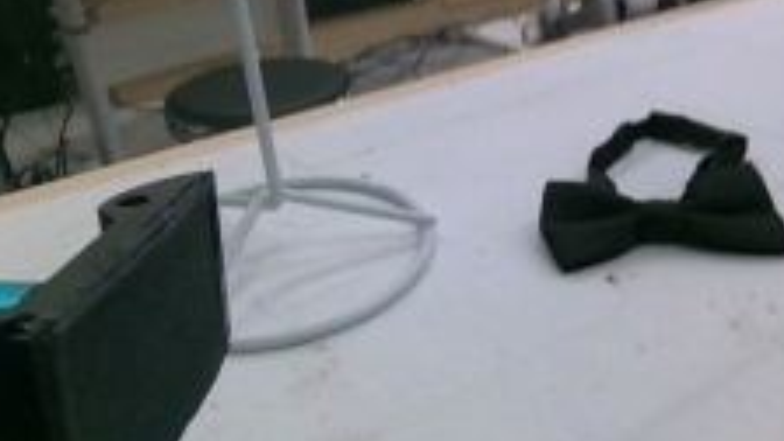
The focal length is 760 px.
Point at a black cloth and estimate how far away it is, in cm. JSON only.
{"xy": [722, 218], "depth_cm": 31.2}
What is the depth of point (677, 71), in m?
0.519
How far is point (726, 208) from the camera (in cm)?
31.7
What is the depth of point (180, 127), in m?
1.210
